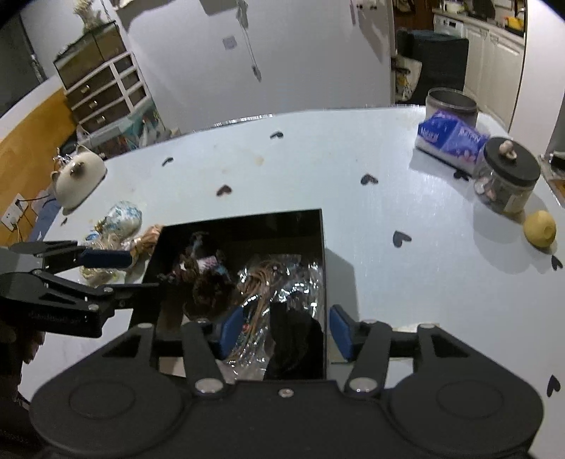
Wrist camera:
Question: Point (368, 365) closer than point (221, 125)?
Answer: Yes.

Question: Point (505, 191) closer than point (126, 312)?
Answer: Yes.

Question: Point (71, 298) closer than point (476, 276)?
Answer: Yes.

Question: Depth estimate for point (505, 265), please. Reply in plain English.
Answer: Estimated at 247 millimetres.

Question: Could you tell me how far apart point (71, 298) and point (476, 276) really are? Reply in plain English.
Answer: That's roughly 377 millimetres.

